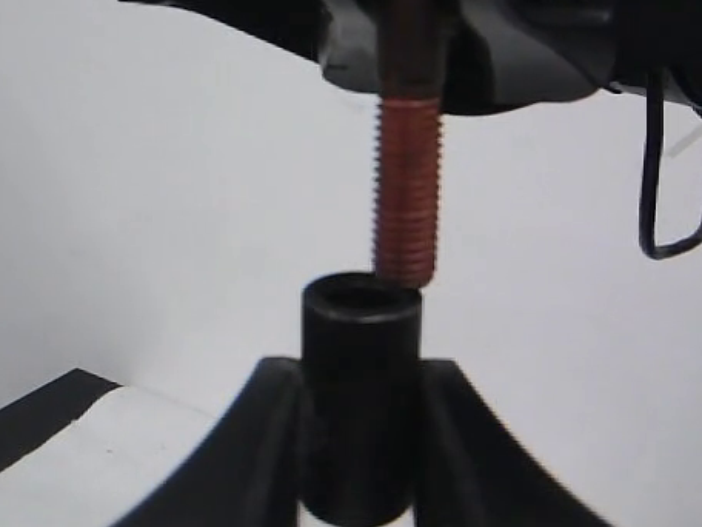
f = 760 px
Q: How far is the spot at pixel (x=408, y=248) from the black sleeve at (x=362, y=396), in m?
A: Roughly 0.022m.
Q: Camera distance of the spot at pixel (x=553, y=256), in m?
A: Roughly 0.643m.
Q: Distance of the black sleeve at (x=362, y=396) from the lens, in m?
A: Roughly 0.106m.
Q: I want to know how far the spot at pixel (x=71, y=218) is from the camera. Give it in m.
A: Roughly 0.789m.
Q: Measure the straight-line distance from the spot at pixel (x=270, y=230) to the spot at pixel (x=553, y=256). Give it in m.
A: Roughly 0.262m.
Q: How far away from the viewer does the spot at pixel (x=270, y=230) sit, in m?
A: Roughly 0.726m.
